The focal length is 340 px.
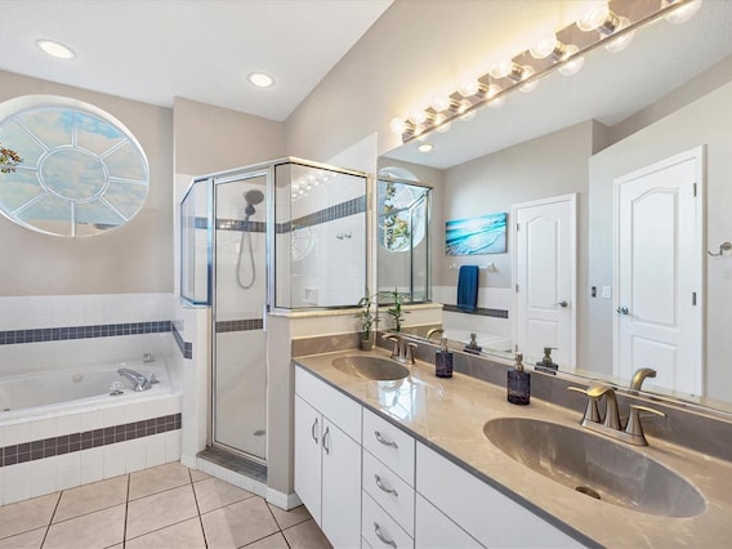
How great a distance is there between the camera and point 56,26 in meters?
2.06

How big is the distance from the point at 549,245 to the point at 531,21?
858 mm

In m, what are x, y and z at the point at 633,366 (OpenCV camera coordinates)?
(0.80, 0.28, 1.05)

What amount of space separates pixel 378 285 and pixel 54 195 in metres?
2.92

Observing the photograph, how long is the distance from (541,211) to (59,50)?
3.22m

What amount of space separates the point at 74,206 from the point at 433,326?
321cm

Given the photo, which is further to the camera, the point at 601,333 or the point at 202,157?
the point at 202,157

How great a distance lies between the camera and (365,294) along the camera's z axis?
2155 millimetres

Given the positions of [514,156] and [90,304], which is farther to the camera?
[90,304]

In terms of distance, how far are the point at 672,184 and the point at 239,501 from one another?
2404 mm

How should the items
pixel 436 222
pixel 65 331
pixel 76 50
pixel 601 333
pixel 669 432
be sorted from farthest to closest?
pixel 65 331, pixel 76 50, pixel 436 222, pixel 601 333, pixel 669 432

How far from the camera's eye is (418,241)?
1874 mm

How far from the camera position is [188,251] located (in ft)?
9.10

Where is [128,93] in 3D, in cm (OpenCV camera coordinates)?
(-204, -155, 286)

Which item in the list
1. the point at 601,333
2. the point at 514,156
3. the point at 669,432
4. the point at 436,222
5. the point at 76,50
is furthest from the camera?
the point at 76,50

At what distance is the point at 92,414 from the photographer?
208 centimetres

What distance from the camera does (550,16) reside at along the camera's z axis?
125 cm

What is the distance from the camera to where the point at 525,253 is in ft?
4.41

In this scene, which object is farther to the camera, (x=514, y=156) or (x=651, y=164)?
(x=514, y=156)

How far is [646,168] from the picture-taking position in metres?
1.01

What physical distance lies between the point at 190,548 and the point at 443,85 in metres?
2.54

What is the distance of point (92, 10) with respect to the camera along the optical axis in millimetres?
1938

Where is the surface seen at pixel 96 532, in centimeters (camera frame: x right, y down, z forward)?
(-135, 129, 167)
